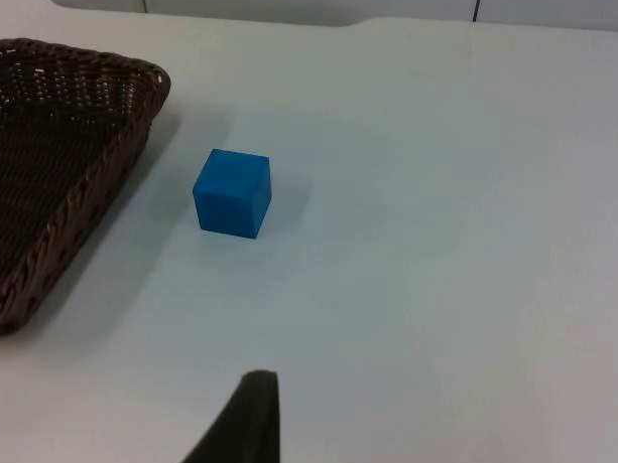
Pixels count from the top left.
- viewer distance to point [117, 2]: 78.0 centimetres
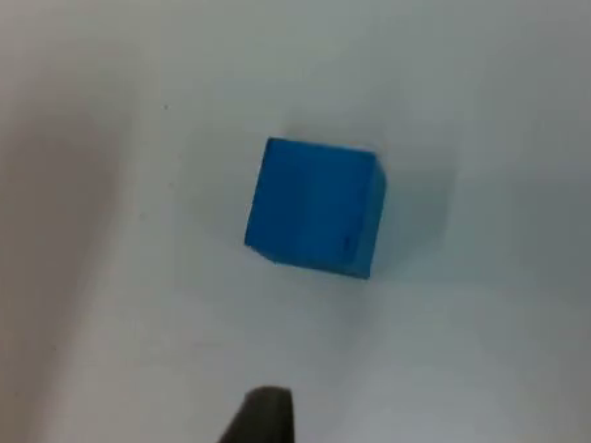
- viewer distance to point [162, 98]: 42.3 centimetres
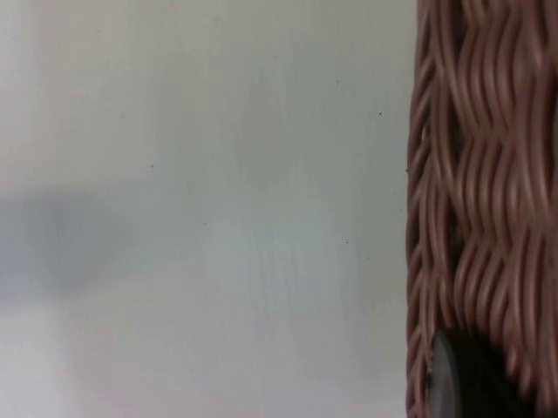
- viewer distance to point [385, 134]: 26.2 centimetres
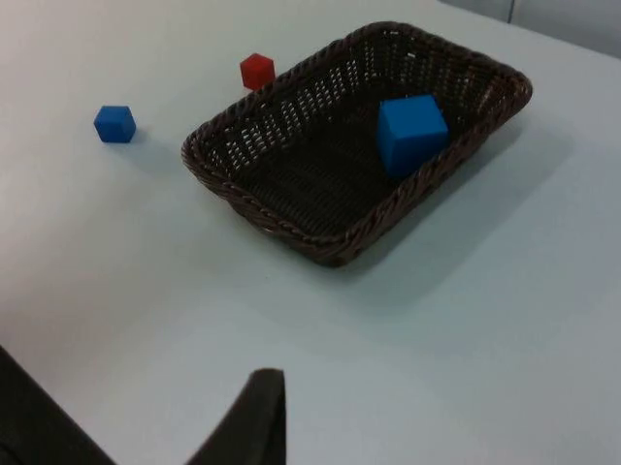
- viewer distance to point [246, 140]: 55.8 centimetres
